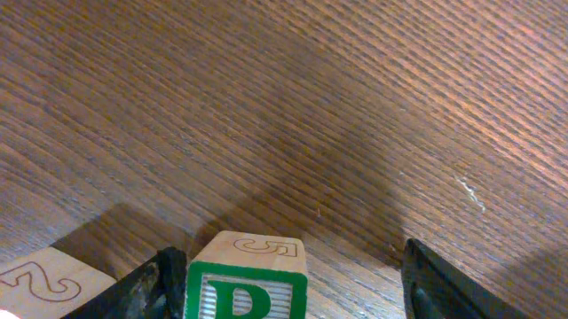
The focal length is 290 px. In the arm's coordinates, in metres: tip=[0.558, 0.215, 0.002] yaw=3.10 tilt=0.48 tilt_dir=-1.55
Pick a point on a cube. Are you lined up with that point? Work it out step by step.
Cube: at (247, 278)
Where the gripper would land: (282, 261)
Gap right in the image: about -0.009 m
Gap up in the image: about 0.002 m
Image right, in the arm's axes = (cos(yaw), sin(yaw)) = (cos(3.10), sin(3.10)) = (-0.999, 0.042)
Image up, in the arm's axes = (-sin(yaw), cos(yaw)) = (-0.042, -0.999)
Move = gap right * image right + gap up * image up = -0.009 * (-0.999, 0.042) + 0.002 * (-0.042, -0.999) = (0.009, -0.002) m
Target = tip + move = (0.558, 0.215) + (0.009, -0.002) = (0.567, 0.213) m
Distance to move = sqrt(0.009^2 + (-0.002)^2) = 0.009 m
Lined up (within 0.02 m)? 0.009 < 0.02, so yes
